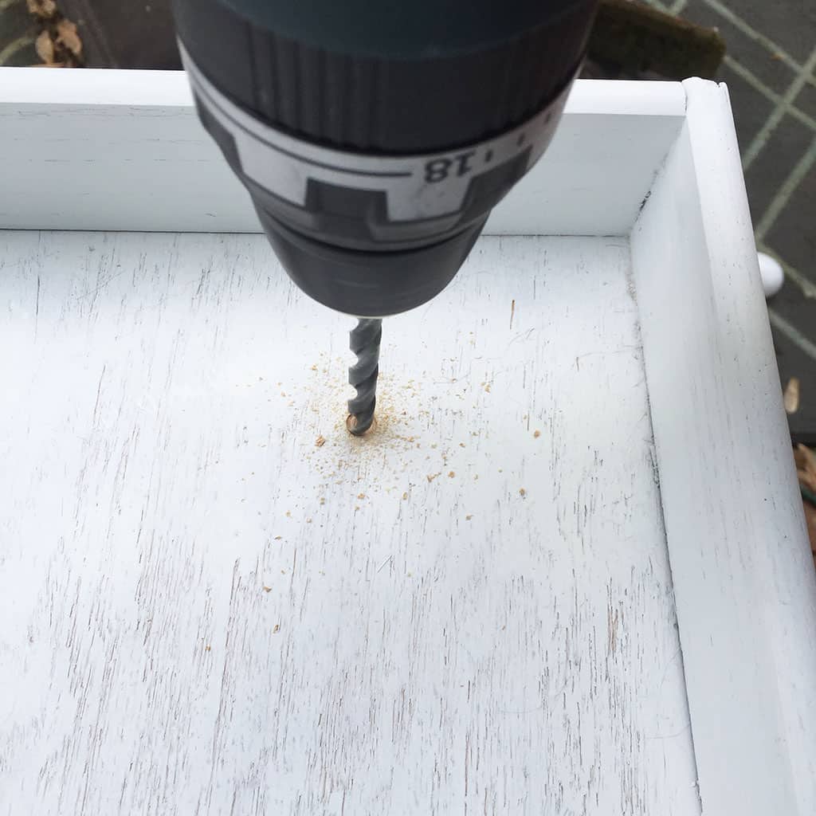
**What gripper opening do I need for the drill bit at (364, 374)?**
7mm

